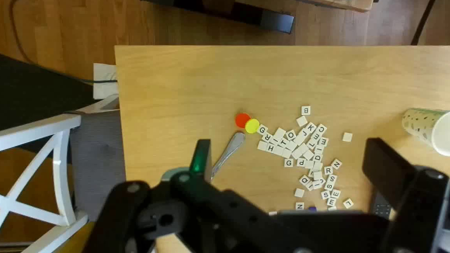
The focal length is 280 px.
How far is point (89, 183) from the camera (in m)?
0.962
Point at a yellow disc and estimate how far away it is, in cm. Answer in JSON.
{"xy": [253, 123], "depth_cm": 59.3}
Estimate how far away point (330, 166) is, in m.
0.634
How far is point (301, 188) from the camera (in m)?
0.641
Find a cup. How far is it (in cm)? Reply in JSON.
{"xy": [445, 128], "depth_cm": 52.5}
